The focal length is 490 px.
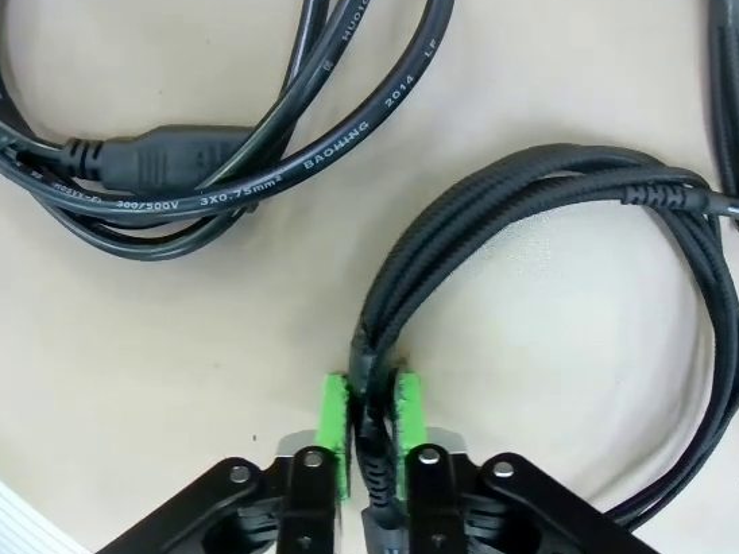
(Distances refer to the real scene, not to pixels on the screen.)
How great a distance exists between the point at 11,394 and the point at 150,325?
8.9cm

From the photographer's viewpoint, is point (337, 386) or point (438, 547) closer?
point (438, 547)

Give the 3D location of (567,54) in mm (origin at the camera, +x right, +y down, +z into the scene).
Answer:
(58, -65, 124)

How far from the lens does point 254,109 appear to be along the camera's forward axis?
0.425 feet

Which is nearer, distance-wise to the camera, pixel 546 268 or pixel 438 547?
pixel 438 547

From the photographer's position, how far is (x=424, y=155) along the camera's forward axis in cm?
13.5

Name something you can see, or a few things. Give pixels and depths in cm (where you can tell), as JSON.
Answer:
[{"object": "cord", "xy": [540, 167]}, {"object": "table", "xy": [150, 382], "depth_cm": 16.2}]

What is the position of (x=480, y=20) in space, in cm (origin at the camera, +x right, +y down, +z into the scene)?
(3.1, -7.2, 12.1)

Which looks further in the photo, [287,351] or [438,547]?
[287,351]

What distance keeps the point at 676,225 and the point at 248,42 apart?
0.464ft

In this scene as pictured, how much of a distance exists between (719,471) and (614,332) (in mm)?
124

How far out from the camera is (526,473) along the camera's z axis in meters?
0.097

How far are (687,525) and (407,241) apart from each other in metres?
0.230

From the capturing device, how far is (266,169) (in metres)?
0.110

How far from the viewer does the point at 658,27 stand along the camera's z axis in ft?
0.391

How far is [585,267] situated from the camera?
0.484 ft

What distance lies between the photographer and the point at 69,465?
0.590ft

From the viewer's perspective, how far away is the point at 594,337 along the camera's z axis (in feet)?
0.514
